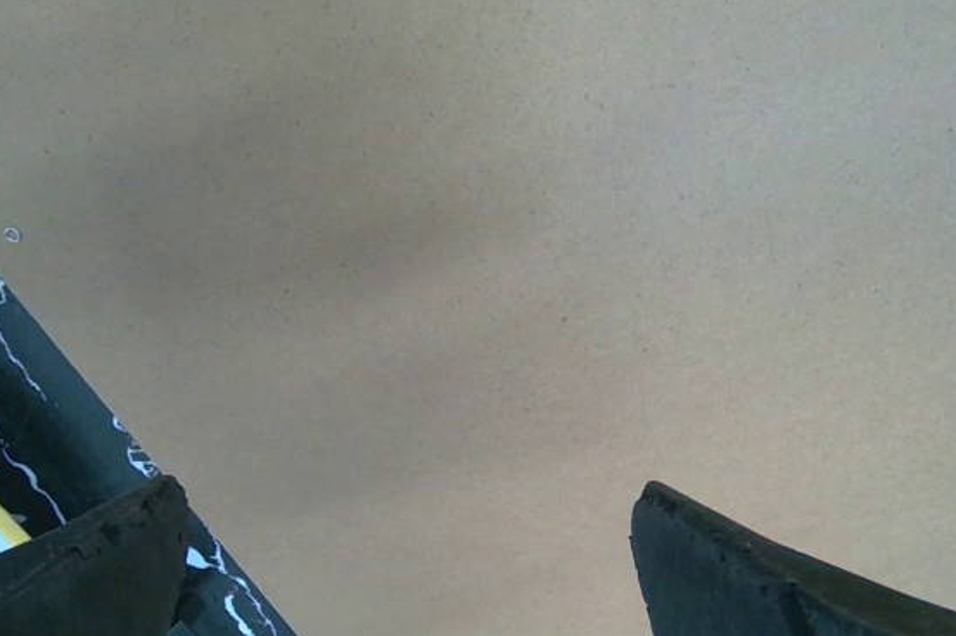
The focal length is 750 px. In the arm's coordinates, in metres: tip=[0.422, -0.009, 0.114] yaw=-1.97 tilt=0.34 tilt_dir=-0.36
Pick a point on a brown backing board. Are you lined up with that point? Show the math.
Brown backing board: pixel (484, 251)
Going straight down, the gripper lands at: (414, 308)
Gap right in the picture ≈ 0.020 m
Gap up in the picture ≈ 0.019 m
Picture right, in the arm's axes = (cos(yaw), sin(yaw)) = (cos(-1.97), sin(-1.97)) = (-0.389, -0.921)
Picture up, in the arm's axes = (-sin(yaw), cos(yaw)) = (0.921, -0.389)
Move = gap right × picture right + gap up × picture up = 0.020 × (-0.389, -0.921) + 0.019 × (0.921, -0.389) = (0.010, -0.026) m
Goal = tip + move = (0.422, -0.009) + (0.010, -0.026) = (0.432, -0.035) m
Length of the move = √(0.010² + (-0.026)²) = 0.028 m
Lined up (within 0.02 m)? 0.028 ≥ 0.02, so no
